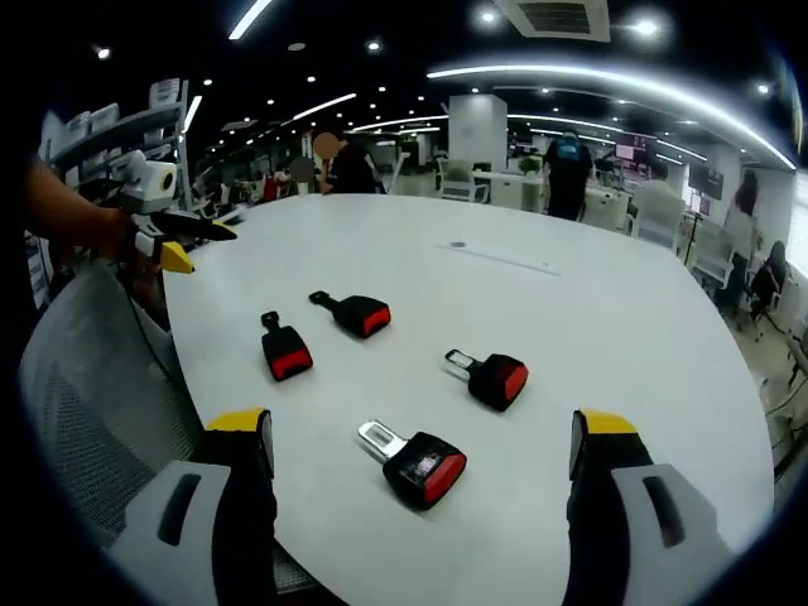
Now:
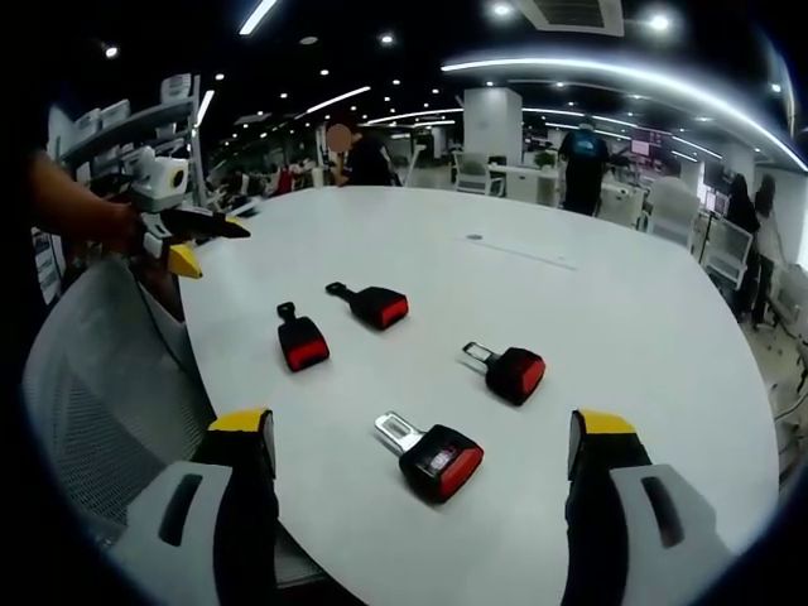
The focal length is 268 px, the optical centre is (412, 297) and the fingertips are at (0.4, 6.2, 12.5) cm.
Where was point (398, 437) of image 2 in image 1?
[381, 445]
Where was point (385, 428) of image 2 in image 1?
[369, 436]
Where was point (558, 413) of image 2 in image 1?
[542, 418]
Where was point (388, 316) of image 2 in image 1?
[370, 325]
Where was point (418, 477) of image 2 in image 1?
[402, 484]
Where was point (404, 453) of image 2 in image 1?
[388, 461]
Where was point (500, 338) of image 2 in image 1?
[485, 345]
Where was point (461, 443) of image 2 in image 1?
[444, 450]
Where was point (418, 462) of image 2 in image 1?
[402, 469]
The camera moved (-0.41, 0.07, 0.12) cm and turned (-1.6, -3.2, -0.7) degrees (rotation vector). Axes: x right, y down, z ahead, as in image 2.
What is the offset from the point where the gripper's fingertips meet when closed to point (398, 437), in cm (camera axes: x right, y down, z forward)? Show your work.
Same point in image 1: (381, 445)
Lens distortion: too large to triangulate
Depth ≈ 20.0 cm
Right of the camera ≈ -1.2 cm
Down from the camera ≈ 11.6 cm
From the fingertips = (right, down, depth) − fingertips = (-1.2, 11.6, 20.0) − (0.4, 6.2, 12.5) = (-1.6, 5.4, 7.5) cm
Is that point where the fingertips would close? no
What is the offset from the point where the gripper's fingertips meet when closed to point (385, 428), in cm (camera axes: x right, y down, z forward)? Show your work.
Same point in image 1: (369, 436)
Lens distortion: too large to triangulate
Depth ≈ 20.7 cm
Right of the camera ≈ -2.3 cm
Down from the camera ≈ 11.1 cm
From the fingertips = (right, down, depth) − fingertips = (-2.3, 11.1, 20.7) − (0.4, 6.2, 12.5) = (-2.7, 4.9, 8.2) cm
Is that point where the fingertips would close? no
